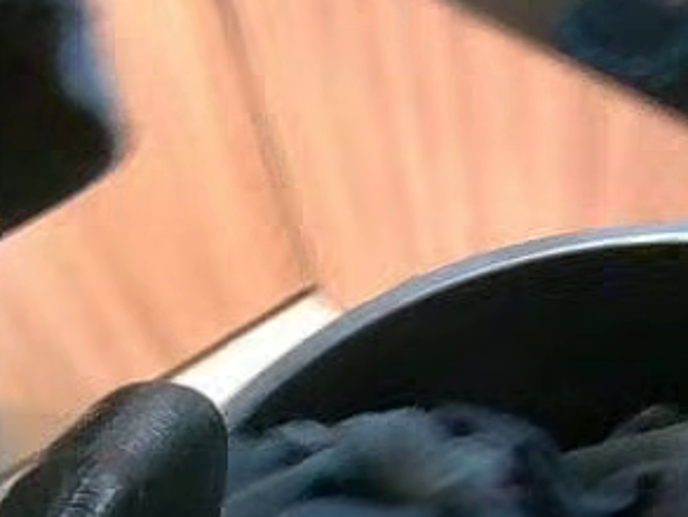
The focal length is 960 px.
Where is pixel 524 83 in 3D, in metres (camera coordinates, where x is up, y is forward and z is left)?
(0.136, 0.753, -0.143)

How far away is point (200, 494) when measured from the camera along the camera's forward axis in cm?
9.4

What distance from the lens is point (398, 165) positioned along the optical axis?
101.6cm

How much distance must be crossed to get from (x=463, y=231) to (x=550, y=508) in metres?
0.704

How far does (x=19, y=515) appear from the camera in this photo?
0.074 metres

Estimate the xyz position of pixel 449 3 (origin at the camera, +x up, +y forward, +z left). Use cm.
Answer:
(20.5, 78.8, -8.7)

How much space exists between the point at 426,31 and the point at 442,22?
0.106ft

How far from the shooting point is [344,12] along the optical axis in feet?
3.133

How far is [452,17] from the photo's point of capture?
79.9 cm

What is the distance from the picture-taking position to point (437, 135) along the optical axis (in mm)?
912

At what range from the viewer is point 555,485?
26.8cm

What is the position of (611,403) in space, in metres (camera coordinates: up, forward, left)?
(-0.049, 0.318, -0.091)

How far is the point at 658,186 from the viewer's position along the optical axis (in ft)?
2.187

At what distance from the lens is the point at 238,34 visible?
1.207 metres

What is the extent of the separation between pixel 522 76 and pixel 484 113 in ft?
0.254
